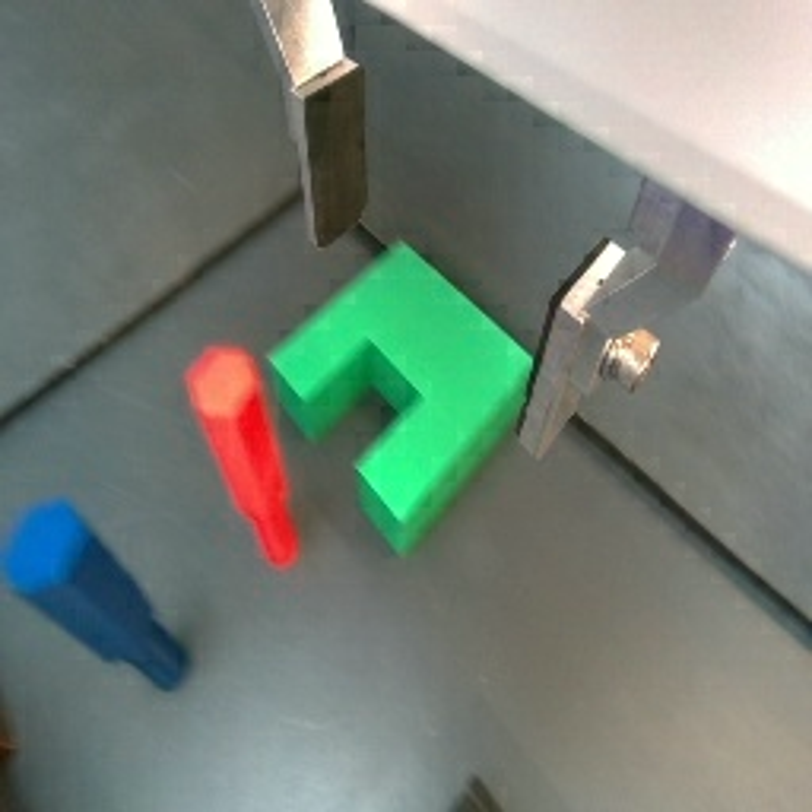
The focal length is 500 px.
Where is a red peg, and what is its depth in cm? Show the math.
Location: (223, 385)
Opposite edges: (219, 464), (278, 449)
Span in the image = √((278 - 219)² + (464 - 449)²) = 61 px
Physical span ≈ 2.1 cm
Depth = focal length × physical span / span in the image = 500 × 2.1 / 61 = 17.2 cm
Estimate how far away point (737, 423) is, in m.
0.23
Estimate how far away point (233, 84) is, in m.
0.33
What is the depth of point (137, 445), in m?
0.27
